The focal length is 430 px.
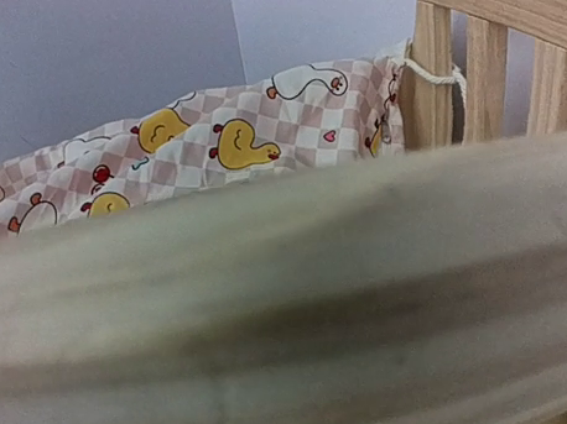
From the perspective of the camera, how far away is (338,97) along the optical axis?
0.316m

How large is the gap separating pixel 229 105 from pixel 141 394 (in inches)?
10.81

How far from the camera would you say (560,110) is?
0.587ft

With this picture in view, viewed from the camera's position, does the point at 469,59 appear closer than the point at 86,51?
Yes

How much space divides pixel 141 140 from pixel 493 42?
0.249m

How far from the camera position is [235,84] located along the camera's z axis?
27.30 inches

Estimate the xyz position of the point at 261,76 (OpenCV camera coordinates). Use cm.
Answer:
(-3.4, -21.3, 64.4)

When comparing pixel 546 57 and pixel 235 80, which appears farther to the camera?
pixel 235 80

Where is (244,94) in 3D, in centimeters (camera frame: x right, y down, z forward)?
(-2.9, -8.7, 30.5)

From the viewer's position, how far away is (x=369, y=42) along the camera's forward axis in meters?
0.414

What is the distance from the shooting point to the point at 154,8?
0.569 metres

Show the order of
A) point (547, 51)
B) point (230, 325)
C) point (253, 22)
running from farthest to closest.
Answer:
point (253, 22) > point (547, 51) > point (230, 325)

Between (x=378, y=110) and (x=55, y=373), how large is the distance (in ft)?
1.042

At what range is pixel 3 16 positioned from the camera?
1.487 feet

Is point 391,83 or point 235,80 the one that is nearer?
point 391,83

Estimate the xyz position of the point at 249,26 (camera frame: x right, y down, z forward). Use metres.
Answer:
(-0.052, -0.284, 0.609)

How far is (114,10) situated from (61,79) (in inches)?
4.94

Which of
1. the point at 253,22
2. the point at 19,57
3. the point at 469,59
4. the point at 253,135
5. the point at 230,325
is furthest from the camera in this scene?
the point at 253,22

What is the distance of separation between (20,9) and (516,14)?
58.0cm

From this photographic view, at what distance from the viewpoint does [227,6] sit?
627mm

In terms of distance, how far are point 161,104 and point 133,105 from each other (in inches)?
1.84

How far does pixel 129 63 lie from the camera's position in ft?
1.921

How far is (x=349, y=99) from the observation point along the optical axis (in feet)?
1.034
